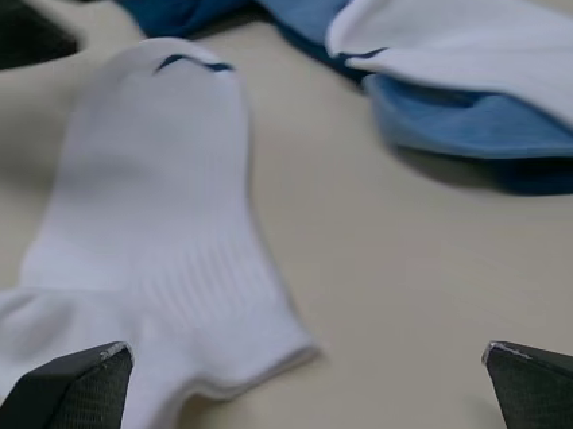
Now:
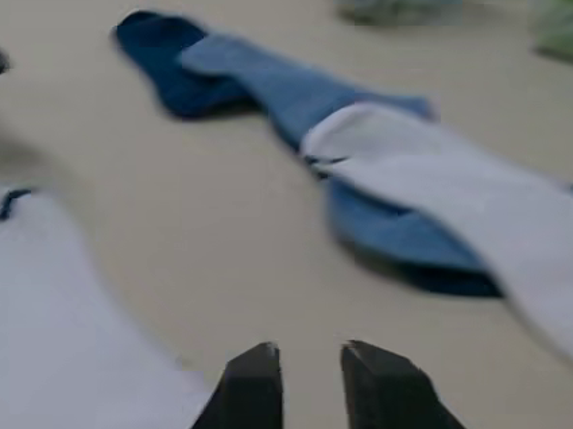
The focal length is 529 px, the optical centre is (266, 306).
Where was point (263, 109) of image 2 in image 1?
[269, 12]
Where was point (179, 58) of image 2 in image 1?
out of view
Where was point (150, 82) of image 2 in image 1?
[125, 11]
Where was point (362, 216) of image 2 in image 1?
[426, 113]
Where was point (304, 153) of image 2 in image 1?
[333, 51]
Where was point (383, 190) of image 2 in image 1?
[444, 77]
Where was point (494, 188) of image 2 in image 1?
out of view
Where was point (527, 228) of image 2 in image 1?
out of view
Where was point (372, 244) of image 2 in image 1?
[451, 144]
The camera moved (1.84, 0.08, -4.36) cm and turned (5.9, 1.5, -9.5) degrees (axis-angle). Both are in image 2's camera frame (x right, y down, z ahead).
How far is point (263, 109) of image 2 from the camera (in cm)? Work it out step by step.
Match in image 1: (269, 12)
Lens distortion: small
Corrected for the turn = (269, 12) rotated by (-5.9, -1.5, 9.5) degrees = (297, 83)
Parallax in x = 297 − 263 = 34 px
Pixels from centre = 297 − 266 = 31 px
Depth = (focal length × move right − pixels from centre × move ahead) ÷ parallax = (529 × 1.84 − 31 × (-4.36)) ÷ 34 = (973.36 − (-135.16)) ÷ 34 = 1108.52 ÷ 34 = 32.6 cm
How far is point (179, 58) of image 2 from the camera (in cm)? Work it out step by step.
Match in image 1: out of view, so can't triangulate
Depth ≈ 37.8 cm
